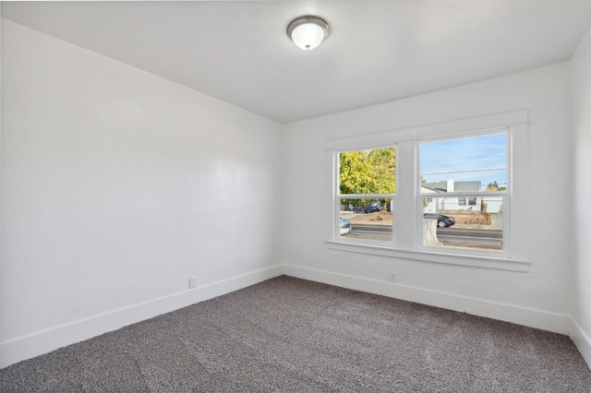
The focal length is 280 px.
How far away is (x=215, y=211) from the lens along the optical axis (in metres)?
3.62

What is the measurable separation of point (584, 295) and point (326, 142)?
3.20m

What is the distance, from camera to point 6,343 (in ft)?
6.67

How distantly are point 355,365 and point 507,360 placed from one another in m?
1.23

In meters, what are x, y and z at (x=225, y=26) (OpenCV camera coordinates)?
(-0.54, -1.31, 2.12)

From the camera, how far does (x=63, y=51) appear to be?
2.33 m

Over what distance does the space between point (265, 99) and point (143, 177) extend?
1.76m

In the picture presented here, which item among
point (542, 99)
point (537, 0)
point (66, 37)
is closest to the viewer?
point (537, 0)

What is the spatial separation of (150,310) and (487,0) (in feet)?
12.8

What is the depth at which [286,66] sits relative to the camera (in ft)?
8.96

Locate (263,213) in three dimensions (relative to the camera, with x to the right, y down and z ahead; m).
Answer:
(-0.50, 0.27, 4.36)

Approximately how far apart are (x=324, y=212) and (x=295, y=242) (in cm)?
75

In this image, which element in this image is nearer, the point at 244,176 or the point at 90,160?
the point at 90,160

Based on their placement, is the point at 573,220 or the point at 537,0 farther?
the point at 573,220

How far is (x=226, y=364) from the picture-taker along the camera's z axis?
6.92ft

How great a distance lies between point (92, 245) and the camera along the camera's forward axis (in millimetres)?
2500

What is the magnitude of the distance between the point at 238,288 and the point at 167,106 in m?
2.49

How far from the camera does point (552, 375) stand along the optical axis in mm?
2012

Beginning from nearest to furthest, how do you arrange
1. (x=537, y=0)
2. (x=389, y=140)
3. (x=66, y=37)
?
1. (x=537, y=0)
2. (x=66, y=37)
3. (x=389, y=140)

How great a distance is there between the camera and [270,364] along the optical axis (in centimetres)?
212

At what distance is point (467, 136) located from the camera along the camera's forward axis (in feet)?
10.5

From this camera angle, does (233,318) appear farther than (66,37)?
Yes

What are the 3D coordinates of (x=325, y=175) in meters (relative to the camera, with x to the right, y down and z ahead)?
(0.46, -0.32, 4.25)
